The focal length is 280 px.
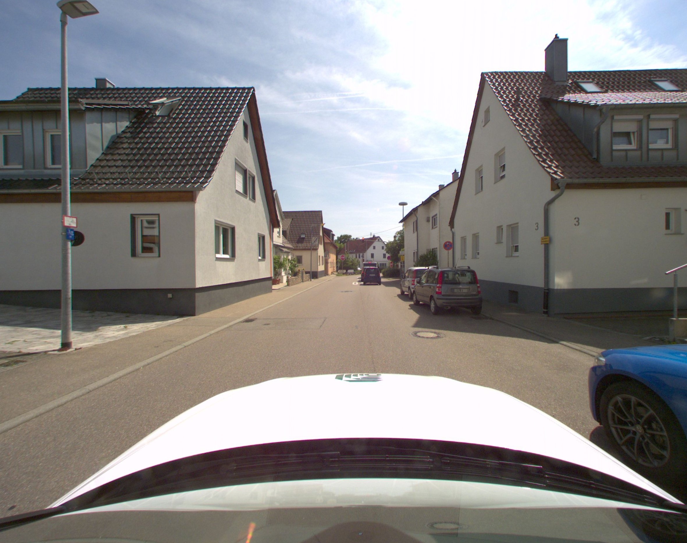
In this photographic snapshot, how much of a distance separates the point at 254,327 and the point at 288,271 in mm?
21017

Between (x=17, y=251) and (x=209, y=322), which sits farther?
(x=17, y=251)

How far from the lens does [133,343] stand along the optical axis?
5.74 metres

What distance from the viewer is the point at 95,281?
9.31m

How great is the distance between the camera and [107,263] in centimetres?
915

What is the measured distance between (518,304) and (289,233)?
33.1 meters

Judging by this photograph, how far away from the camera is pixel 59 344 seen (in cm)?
570

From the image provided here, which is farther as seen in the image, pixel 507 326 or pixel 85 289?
pixel 85 289

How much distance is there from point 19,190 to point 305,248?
28.8m

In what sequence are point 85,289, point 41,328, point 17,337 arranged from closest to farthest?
point 17,337 < point 41,328 < point 85,289

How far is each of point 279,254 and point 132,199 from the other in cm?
1936

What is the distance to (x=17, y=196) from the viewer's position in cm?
913

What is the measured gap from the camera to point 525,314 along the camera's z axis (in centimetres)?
830

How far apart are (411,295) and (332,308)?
4348mm

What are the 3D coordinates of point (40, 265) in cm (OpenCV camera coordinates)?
(-951, -20, 928)

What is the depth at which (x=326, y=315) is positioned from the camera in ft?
29.7

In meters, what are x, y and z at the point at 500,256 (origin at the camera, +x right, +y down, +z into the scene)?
(6.10, -0.57, 10.69)

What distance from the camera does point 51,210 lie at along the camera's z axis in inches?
363

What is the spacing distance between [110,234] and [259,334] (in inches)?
252

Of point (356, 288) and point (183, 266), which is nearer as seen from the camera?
point (183, 266)

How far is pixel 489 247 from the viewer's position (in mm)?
11539

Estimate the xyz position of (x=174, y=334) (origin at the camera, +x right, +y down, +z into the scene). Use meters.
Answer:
(-3.89, 1.42, 6.70)

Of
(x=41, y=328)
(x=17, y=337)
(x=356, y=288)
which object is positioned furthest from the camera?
(x=356, y=288)
